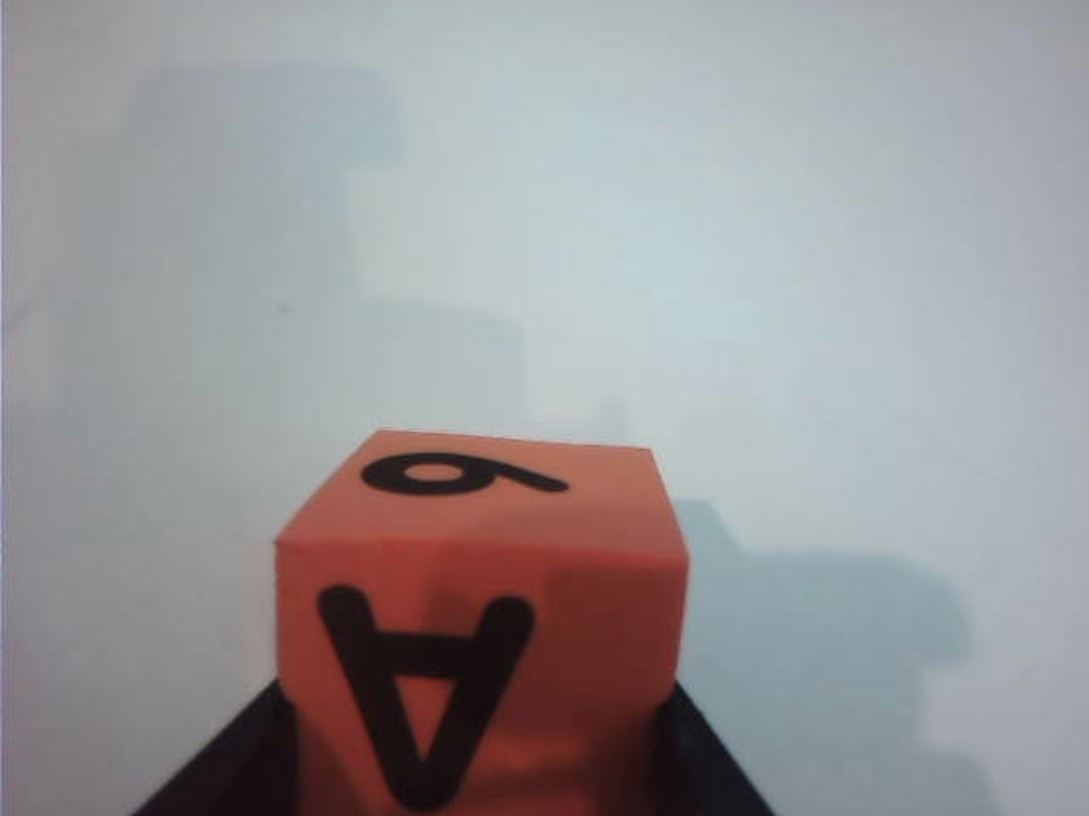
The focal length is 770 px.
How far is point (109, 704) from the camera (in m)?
0.214
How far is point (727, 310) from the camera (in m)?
0.236
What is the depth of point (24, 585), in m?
0.222
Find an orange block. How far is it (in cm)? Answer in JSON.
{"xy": [482, 587], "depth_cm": 9.1}
